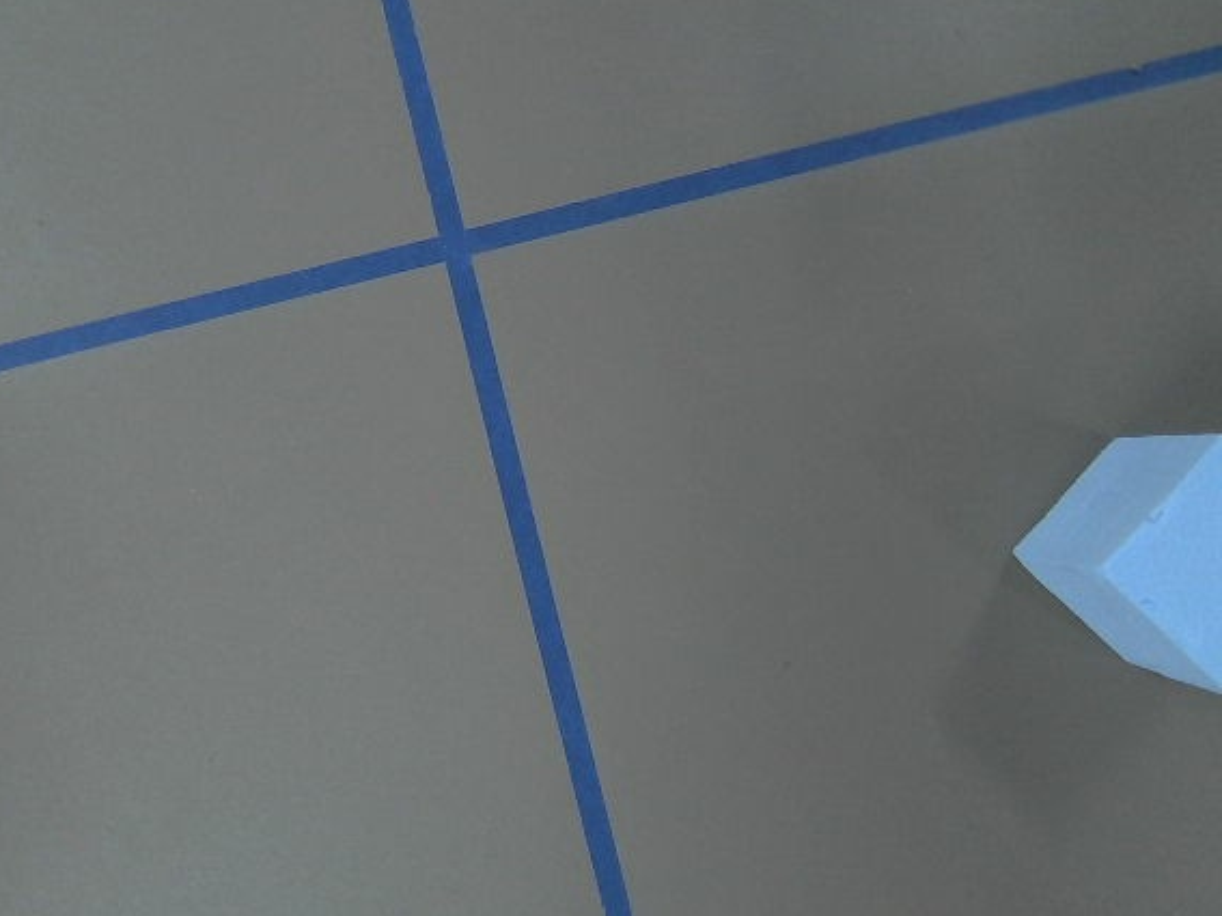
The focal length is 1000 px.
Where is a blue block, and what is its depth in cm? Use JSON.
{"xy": [1128, 546], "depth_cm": 31.4}
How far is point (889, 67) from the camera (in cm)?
38.5
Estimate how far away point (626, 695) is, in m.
0.380
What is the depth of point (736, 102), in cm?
38.5
